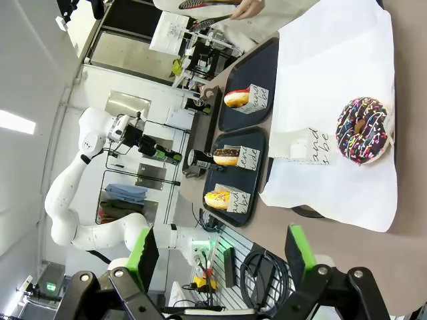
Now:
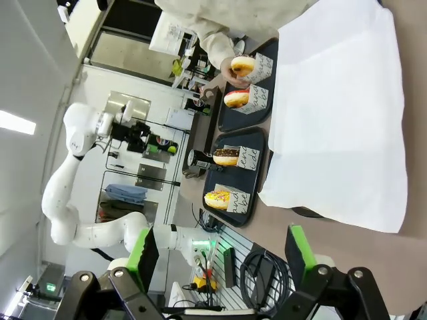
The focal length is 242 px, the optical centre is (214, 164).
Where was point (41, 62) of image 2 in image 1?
[41, 61]
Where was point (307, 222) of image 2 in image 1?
[307, 222]
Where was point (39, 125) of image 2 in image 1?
[38, 125]
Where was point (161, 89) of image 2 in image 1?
[161, 88]
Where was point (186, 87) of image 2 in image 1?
[186, 87]
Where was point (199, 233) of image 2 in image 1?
[199, 232]
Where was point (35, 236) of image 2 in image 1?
[35, 235]
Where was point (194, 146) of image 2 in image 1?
[194, 146]
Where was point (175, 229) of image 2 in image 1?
[175, 228]
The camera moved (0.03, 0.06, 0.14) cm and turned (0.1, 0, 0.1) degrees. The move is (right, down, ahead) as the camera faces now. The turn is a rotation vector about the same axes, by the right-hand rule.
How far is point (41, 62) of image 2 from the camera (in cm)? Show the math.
Same point in image 1: (41, 61)
Lens distortion: too large to triangulate
Estimated depth: about 234.2 cm
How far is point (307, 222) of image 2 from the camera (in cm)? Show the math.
Same point in image 1: (307, 222)
Lens distortion: too large to triangulate
Estimated depth: about 39.7 cm
